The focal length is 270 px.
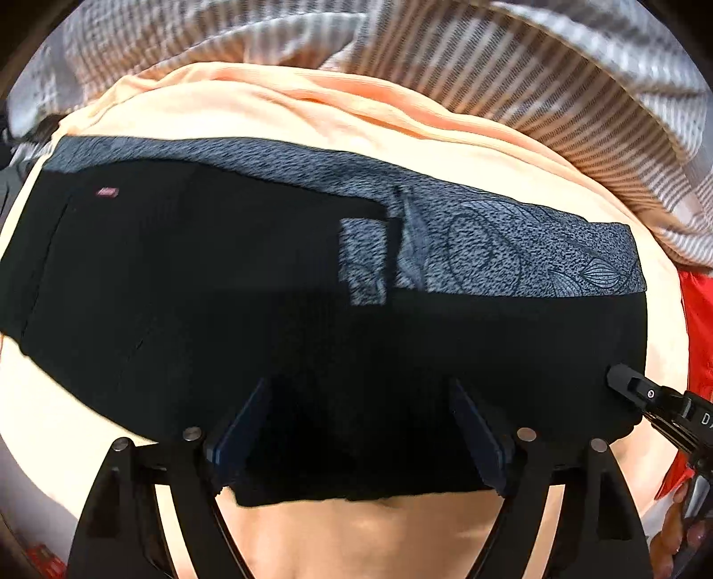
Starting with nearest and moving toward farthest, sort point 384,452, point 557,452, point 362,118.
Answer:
point 557,452
point 384,452
point 362,118

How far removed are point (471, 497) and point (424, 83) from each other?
0.310 m

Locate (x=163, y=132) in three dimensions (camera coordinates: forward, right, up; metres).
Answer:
(0.156, -0.169, 0.149)

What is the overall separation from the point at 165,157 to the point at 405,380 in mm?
235

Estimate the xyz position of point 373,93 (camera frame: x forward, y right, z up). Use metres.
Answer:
(0.171, 0.011, 0.168)

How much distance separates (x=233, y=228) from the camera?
152 mm

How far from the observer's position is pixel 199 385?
13.0 centimetres

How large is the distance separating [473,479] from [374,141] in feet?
0.800

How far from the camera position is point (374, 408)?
0.130m

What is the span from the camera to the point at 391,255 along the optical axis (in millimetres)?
149

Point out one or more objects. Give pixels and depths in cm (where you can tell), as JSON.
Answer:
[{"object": "grey-and-white striped blanket", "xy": [557, 88]}, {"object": "peach sheet", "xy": [312, 116], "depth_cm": 17.6}, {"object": "grey leaf-patterned waistband", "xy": [512, 240]}]

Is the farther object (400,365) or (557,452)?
(400,365)

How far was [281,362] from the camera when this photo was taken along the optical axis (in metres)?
0.134

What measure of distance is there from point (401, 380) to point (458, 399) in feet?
0.126

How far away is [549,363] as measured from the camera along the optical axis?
140 mm

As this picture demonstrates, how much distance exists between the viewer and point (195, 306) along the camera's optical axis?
14.0cm

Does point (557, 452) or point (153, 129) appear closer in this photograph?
point (557, 452)

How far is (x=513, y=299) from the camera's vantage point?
0.495ft
